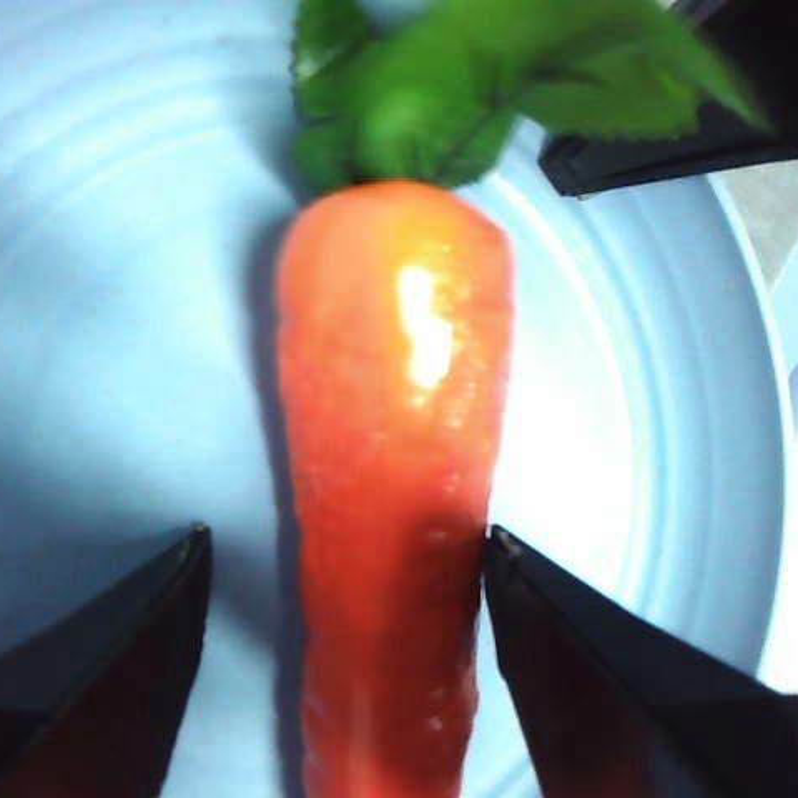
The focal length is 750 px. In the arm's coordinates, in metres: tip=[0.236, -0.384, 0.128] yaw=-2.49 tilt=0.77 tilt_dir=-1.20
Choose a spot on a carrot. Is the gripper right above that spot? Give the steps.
Carrot: pixel (396, 273)
Spot straight below the gripper: (354, 581)
Error right in the picture ≈ -0.001 m
Error up in the picture ≈ 0.042 m
Picture right, in the arm's axes = (cos(yaw), sin(yaw)) = (cos(-2.49), sin(-2.49)) = (-0.795, -0.606)
Picture up, in the arm's axes = (-sin(yaw), cos(yaw)) = (0.606, -0.795)
Move = error right × picture right + error up × picture up = -0.001 × (-0.795, -0.606) + 0.042 × (0.606, -0.795) = (0.026, -0.033) m
New position = tip + move = (0.236, -0.384) + (0.026, -0.033) = (0.262, -0.417) m
Distance to move = √(0.026² + (-0.033)²) = 0.042 m
Lined up (within 0.02 m)? 0.042 ≥ 0.02, so no
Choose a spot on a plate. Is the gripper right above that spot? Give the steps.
Plate: pixel (54, 190)
Spot straight below the gripper: (354, 581)
Error right in the picture ≈ -0.054 m
Error up in the picture ≈ 0.061 m
Picture right, in the arm's axes = (cos(yaw), sin(yaw)) = (cos(-2.49), sin(-2.49)) = (-0.795, -0.606)
Picture up, in the arm's axes = (-sin(yaw), cos(yaw)) = (0.606, -0.795)
Move = error right × picture right + error up × picture up = -0.054 × (-0.795, -0.606) + 0.061 × (0.606, -0.795) = (0.080, -0.016) m
New position = tip + move = (0.236, -0.384) + (0.080, -0.016) = (0.316, -0.400) m
Distance to move = √(0.080² + (-0.016)²) = 0.082 m
Lined up (within 0.02 m)? 0.082 ≥ 0.02, so no
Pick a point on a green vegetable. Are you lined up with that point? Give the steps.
Green vegetable: pixel (419, 103)
Spot straight below the gripper: (354, 581)
Error right in the picture ≈ 0.001 m
Error up in the picture ≈ 0.069 m
Picture right, in the arm's axes = (cos(yaw), sin(yaw)) = (cos(-2.49), sin(-2.49)) = (-0.795, -0.606)
Picture up, in the arm's axes = (-sin(yaw), cos(yaw)) = (0.606, -0.795)
Move = error right × picture right + error up × picture up = 0.001 × (-0.795, -0.606) + 0.069 × (0.606, -0.795) = (0.041, -0.055) m
New position = tip + move = (0.236, -0.384) + (0.041, -0.055) = (0.277, -0.439) m
Distance to move = √(0.041² + (-0.055)²) = 0.069 m
Lined up (within 0.02 m)? 0.069 ≥ 0.02, so no
